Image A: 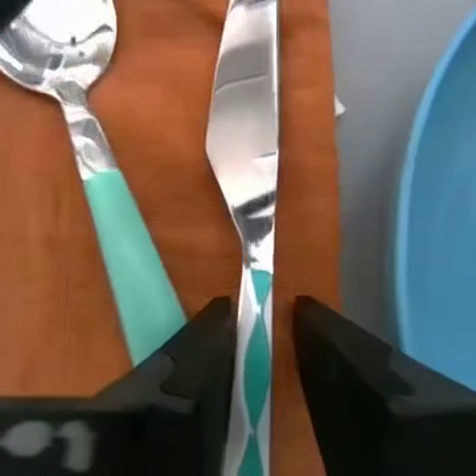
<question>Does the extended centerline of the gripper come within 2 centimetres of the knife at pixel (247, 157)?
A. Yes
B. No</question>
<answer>B</answer>
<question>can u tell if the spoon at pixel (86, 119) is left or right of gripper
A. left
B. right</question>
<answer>A</answer>
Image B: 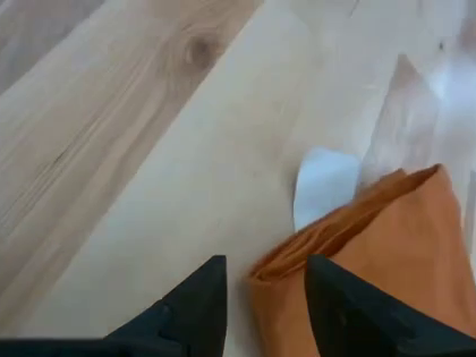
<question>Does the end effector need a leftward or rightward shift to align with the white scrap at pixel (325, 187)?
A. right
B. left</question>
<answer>A</answer>
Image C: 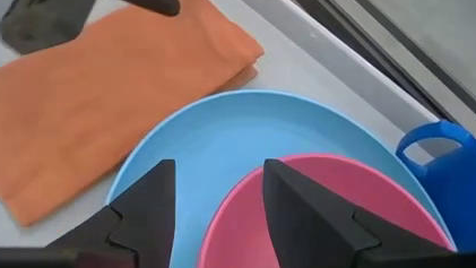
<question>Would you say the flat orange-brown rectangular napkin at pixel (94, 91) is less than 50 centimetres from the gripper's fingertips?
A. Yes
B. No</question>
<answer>A</answer>
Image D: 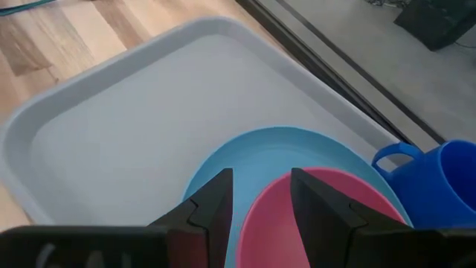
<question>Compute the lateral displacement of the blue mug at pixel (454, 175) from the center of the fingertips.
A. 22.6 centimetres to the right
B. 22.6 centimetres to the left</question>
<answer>A</answer>
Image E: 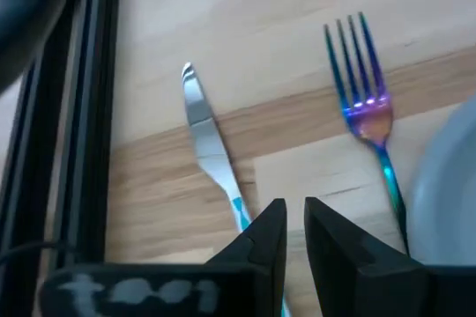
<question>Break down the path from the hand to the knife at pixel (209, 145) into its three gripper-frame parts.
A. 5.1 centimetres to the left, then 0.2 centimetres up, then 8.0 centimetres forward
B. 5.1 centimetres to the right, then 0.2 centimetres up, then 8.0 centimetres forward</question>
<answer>A</answer>
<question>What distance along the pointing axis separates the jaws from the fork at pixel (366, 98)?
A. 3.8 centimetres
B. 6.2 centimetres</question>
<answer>B</answer>
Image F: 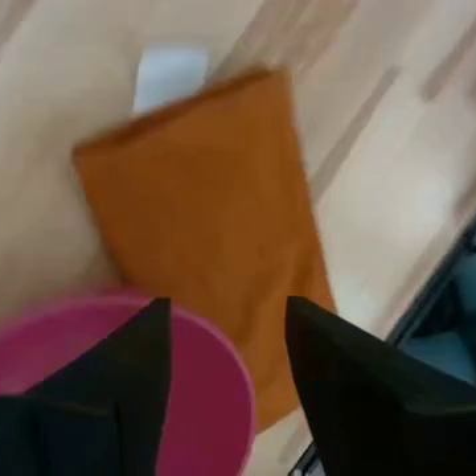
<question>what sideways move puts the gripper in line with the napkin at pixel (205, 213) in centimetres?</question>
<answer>0.5 centimetres to the left</answer>
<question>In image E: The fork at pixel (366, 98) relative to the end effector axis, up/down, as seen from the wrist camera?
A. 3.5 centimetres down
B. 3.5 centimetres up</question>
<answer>B</answer>
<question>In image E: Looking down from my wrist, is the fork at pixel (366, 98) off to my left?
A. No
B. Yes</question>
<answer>A</answer>
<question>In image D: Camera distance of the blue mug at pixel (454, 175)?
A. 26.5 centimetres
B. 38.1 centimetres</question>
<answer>A</answer>
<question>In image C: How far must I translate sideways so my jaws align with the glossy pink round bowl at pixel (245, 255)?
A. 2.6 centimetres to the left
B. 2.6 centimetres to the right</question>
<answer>B</answer>
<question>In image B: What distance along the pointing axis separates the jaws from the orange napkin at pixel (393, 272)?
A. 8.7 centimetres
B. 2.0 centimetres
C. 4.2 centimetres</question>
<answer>C</answer>
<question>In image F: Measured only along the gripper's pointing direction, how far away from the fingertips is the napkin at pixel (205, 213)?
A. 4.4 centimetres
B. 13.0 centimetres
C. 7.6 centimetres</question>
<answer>B</answer>
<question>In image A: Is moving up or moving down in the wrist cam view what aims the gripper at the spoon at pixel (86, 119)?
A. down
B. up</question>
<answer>B</answer>
